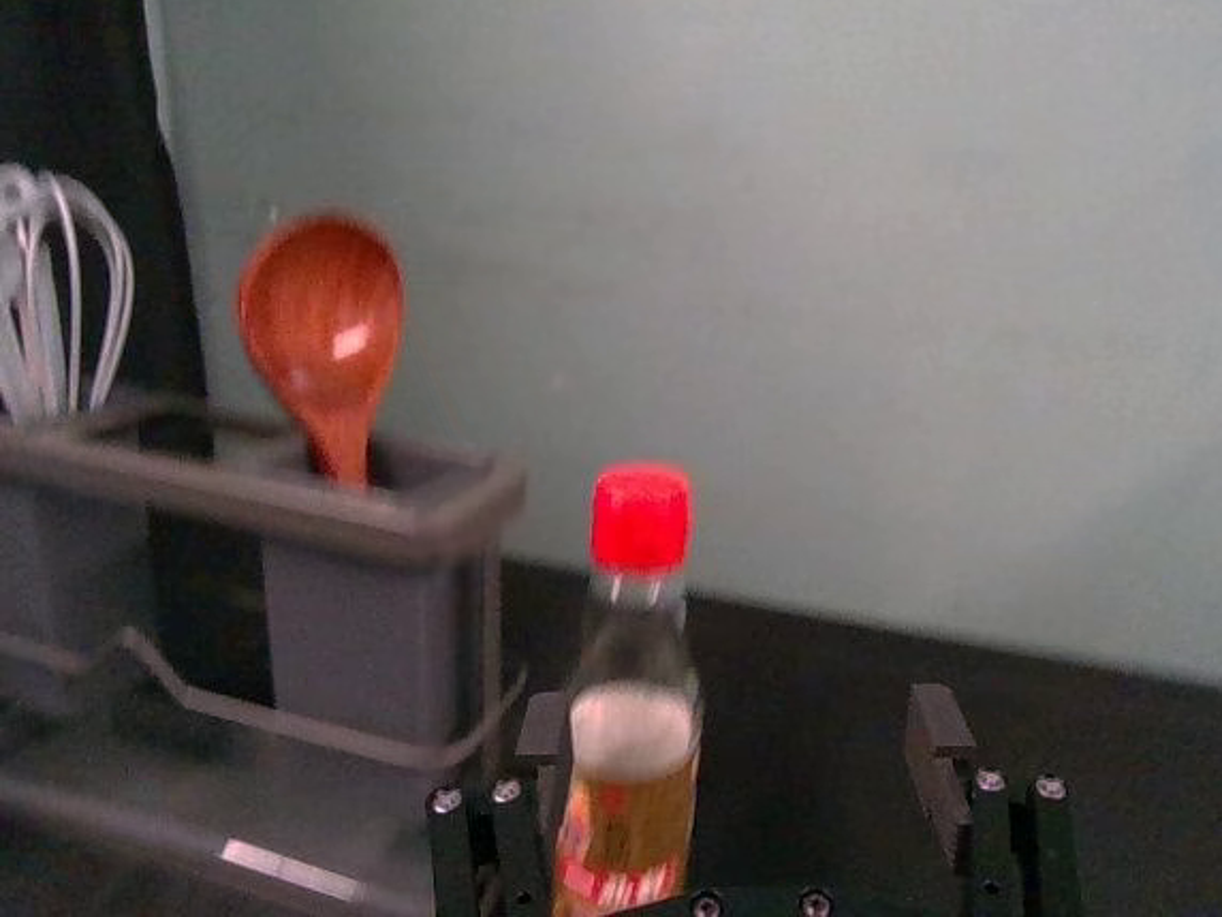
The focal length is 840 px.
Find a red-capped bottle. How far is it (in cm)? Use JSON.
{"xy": [624, 841], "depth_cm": 26.2}
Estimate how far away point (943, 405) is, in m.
0.784
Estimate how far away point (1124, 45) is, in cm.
66.8
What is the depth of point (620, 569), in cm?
24.4
